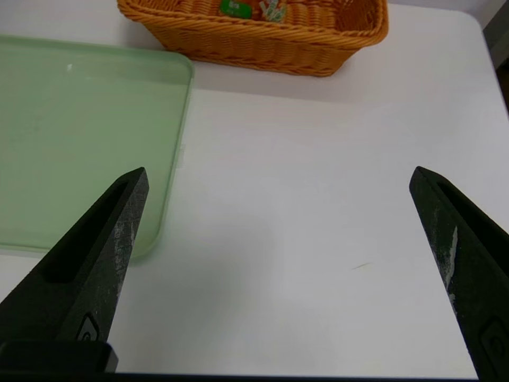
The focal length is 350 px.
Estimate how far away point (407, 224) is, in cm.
36.3
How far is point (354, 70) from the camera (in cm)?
45.6
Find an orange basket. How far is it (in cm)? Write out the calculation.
Location: (305, 45)
Opposite edges: (157, 38), (383, 38)
Apparent size = 383 - 157 = 226 px
Real size: about 25.3 cm
Depth = focal length * real size / apparent size = 350 * 25.3 / 226 = 39.2 cm
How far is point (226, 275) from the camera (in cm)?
32.9
